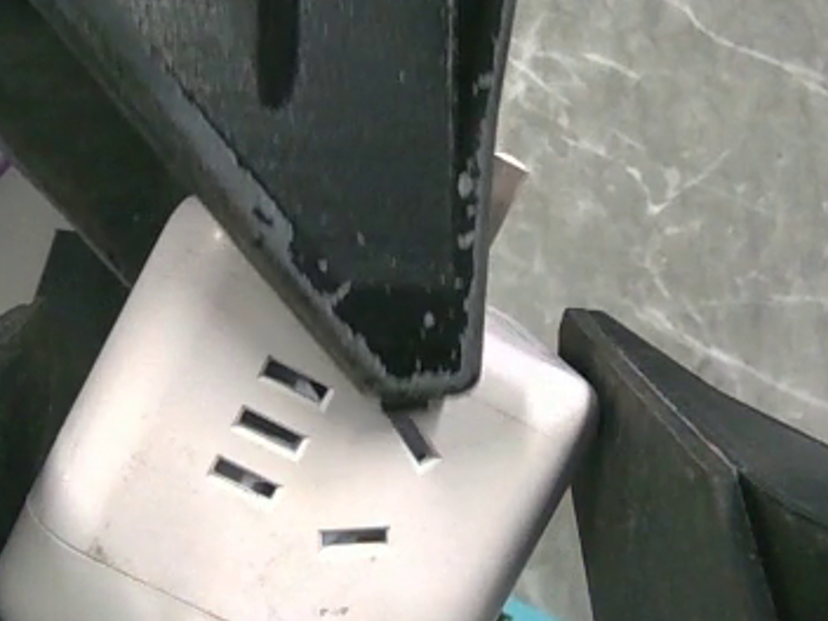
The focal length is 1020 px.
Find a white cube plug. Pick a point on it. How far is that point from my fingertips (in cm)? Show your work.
Where the fingertips would meet: pixel (313, 335), depth ≈ 14.9 cm
White cube plug: pixel (274, 539), depth ≈ 11.5 cm
Ahead = object depth - fingertip depth = 11.5 - 14.9 = -3.4 cm
Right of the fingertips ≈ -0.3 cm
Down from the fingertips ≈ 1.9 cm
Total distance = sqrt(ahead^2 + right^2 + down^2) = sqrt((-3.4)^2 + (-0.3)^2 + 1.9^2) = 3.9 cm
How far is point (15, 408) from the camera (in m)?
0.13
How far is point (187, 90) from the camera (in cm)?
9.4
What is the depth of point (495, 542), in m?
0.12
